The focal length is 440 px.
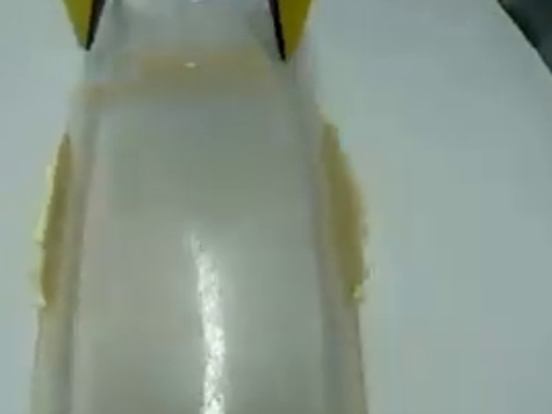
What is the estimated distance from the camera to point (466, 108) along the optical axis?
225mm

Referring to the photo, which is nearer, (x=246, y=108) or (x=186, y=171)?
(x=186, y=171)

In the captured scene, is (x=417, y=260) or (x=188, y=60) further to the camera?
(x=188, y=60)

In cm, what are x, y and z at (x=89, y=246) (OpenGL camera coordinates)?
(-7.0, -1.4, -15.4)

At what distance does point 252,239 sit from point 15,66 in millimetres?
173

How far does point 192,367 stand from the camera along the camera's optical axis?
0.136 metres

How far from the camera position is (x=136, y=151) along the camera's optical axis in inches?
7.11

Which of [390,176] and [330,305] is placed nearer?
[330,305]

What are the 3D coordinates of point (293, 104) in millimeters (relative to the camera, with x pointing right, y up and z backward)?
(10, 49, -205)

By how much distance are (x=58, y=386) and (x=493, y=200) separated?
20.3 centimetres

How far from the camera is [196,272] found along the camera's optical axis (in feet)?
0.506

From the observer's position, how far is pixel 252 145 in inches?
7.41

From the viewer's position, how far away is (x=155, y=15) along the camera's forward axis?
23.9cm

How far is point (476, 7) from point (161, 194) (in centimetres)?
29.7

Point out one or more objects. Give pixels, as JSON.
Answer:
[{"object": "clear plastic food container", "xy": [198, 274]}]

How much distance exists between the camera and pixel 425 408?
0.455ft

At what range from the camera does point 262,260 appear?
0.160 metres

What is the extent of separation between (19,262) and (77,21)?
112mm
